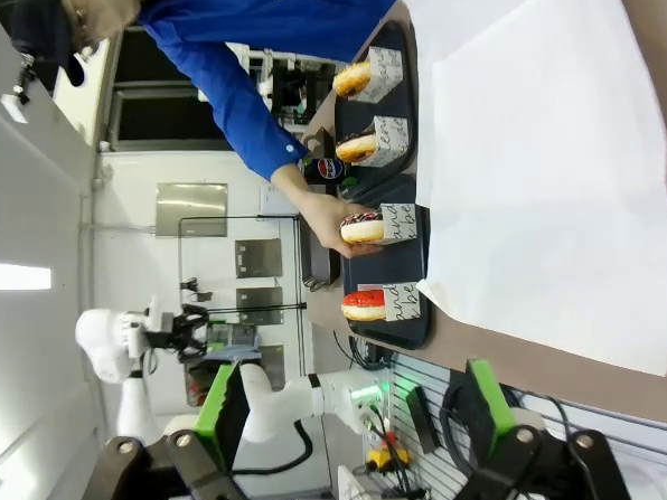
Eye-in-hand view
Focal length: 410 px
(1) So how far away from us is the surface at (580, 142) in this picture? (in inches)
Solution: Estimated at 11.0in.
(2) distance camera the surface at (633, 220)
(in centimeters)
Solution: It's roughly 23.0cm from the lens.
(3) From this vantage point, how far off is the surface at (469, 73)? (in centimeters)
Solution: It's roughly 40.8cm from the lens.
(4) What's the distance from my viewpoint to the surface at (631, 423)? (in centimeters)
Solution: The depth is 34.4cm.
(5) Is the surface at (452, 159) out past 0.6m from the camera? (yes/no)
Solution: No
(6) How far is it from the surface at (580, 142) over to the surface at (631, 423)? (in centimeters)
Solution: Somewhere around 32.6cm.
